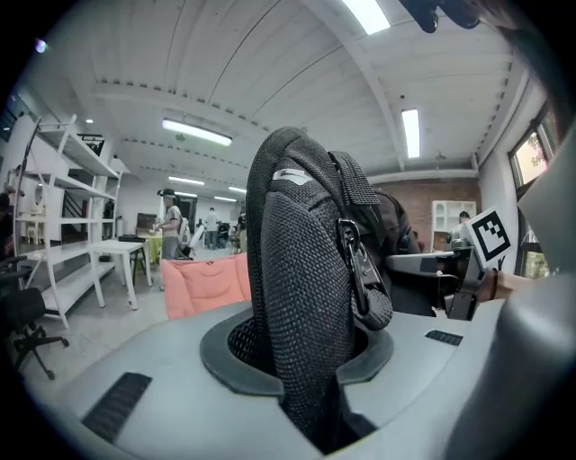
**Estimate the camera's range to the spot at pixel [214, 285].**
76.9 centimeters

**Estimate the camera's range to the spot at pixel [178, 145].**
246.0 centimeters

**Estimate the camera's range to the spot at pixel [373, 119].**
162.6 centimeters

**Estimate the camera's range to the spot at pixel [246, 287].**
89.0 centimeters

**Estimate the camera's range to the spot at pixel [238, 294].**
85.2 centimeters

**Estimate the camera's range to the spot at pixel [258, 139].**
225.0 centimeters

